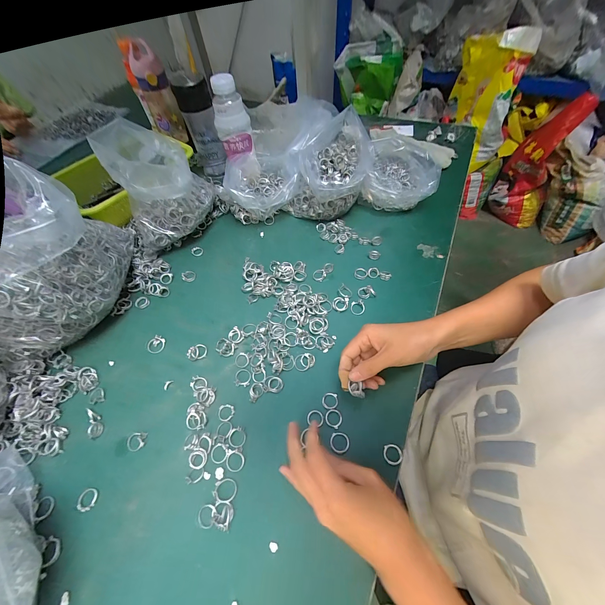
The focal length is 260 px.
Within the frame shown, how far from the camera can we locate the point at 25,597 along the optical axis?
0.742ft

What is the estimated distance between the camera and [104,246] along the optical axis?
0.385 meters

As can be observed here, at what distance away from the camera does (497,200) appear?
1.482 metres

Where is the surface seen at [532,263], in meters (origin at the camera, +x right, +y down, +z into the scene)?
(1.207, -0.202, 1.366)

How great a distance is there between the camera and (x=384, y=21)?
1.495 meters

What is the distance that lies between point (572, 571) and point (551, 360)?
11.4cm

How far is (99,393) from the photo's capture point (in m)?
0.357

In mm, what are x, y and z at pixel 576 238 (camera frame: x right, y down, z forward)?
(1454, -342, 1384)

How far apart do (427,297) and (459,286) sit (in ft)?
3.744

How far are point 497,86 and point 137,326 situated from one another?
5.494 ft

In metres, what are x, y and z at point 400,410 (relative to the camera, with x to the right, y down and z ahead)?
(0.122, 0.134, 0.325)

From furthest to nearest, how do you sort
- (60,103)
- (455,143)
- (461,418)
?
1. (60,103)
2. (455,143)
3. (461,418)

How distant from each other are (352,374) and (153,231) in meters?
0.415

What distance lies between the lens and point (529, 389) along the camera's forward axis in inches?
7.33

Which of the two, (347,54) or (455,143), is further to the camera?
(347,54)

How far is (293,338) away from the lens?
38.4 cm

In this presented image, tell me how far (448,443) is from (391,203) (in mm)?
419

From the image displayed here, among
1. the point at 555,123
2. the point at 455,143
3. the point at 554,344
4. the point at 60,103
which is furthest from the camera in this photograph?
the point at 60,103

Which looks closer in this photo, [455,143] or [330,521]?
[330,521]

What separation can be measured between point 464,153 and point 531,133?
1183 millimetres

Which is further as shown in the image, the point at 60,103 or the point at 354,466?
the point at 60,103

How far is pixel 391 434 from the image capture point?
31.1cm

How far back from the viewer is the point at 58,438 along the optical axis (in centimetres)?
32.7
